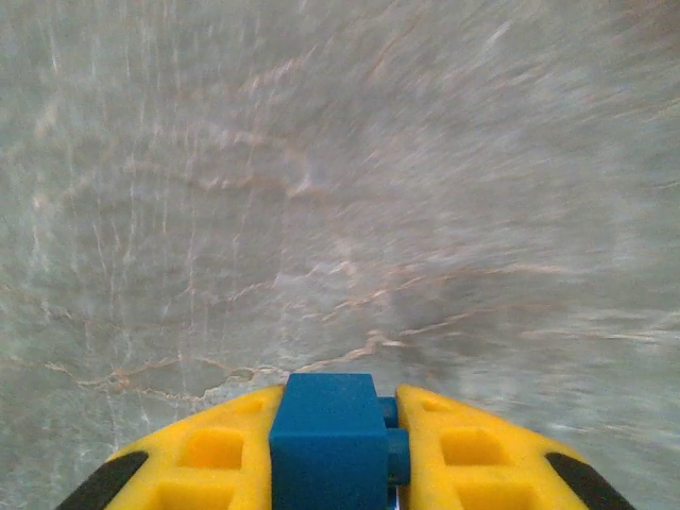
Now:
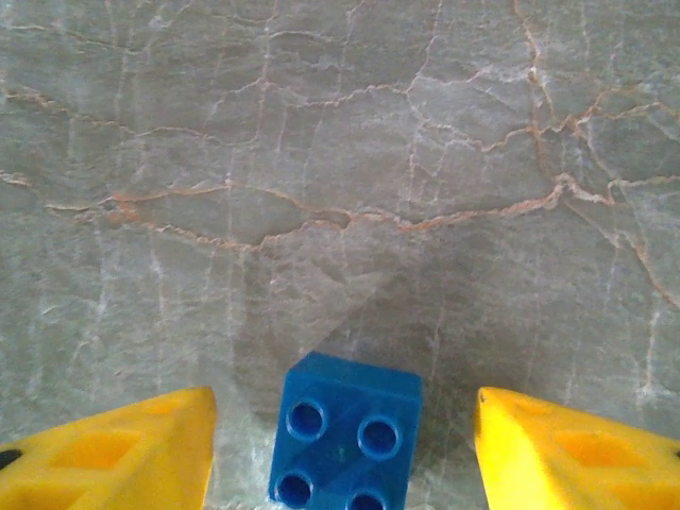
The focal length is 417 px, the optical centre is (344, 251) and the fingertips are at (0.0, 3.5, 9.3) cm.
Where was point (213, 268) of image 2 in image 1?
[178, 415]
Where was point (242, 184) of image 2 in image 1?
[188, 357]
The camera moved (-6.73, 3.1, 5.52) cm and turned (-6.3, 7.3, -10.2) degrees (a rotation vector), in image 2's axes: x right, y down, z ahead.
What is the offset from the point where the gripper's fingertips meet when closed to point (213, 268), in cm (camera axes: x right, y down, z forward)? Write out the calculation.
Same point in image 1: (178, 415)
Lens distortion: small
Corrected for the turn = (178, 415) rotated by (6.3, -7.3, 10.2) degrees = (96, 336)
Disparity in x = 96 - 213 = -117 px
Pixels from centre = 96 - 344 = -248 px
Depth = (focal length × move right - pixels from centre × move ahead) / disparity = (417 × (-6.73) - (-248) × 5.52) / (-117) = (-2806.41 - (-1368.96)) / (-117) = -1437.45 / (-117) = 12.3 cm
Right of the camera = (x - centre x) × depth / focal length = (213 - 344) × 12.3 / 417 = -3.9 cm
Down from the camera = (y - centre y) × depth / focal length = (268 - 251) × 12.3 / 417 = 0.5 cm
From the fingertips = (right, down, depth) - fingertips = (-3.9, 0.5, 12.3) - (0.0, 3.5, 9.3) = (-3.9, -3.0, 3.0) cm
Is that point where the fingertips would close? no
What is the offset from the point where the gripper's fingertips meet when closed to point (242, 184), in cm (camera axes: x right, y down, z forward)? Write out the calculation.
Same point in image 1: (188, 357)
Lens distortion: small
Corrected for the turn = (188, 357) rotated by (6.3, -7.3, 10.2) degrees = (115, 279)
Disparity in x = 115 - 242 = -127 px
Pixels from centre = 115 - 344 = -229 px
Depth = (focal length × move right - pixels from centre × move ahead) / disparity = (417 × (-6.73) - (-229) × 5.52) / (-127) = (-2806.41 - (-1264.08)) / (-127) = -1542.33 / (-127) = 12.1 cm
Right of the camera = (x - centre x) × depth / focal length = (242 - 344) × 12.1 / 417 = -3.0 cm
Down from the camera = (y - centre y) × depth / focal length = (184 - 251) × 12.1 / 417 = -1.9 cm
From the fingertips = (right, down, depth) - fingertips = (-3.0, -1.9, 12.1) - (0.0, 3.5, 9.3) = (-3.0, -5.4, 2.8) cm
Is that point where the fingertips would close? no
